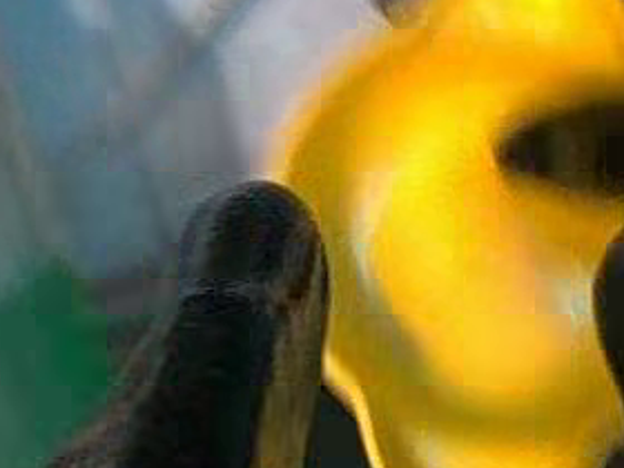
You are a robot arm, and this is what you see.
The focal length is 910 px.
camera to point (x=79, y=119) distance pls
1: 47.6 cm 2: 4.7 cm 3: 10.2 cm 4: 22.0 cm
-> 1: 47.6 cm
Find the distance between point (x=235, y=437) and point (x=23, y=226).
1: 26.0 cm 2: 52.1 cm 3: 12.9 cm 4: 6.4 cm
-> 1: 26.0 cm
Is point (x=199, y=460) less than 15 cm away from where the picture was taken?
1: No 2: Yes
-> 2: Yes
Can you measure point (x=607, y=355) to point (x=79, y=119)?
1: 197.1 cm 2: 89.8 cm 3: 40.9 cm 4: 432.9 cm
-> 3: 40.9 cm
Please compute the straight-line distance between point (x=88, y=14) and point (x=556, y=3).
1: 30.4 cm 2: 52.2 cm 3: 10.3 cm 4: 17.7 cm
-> 1: 30.4 cm
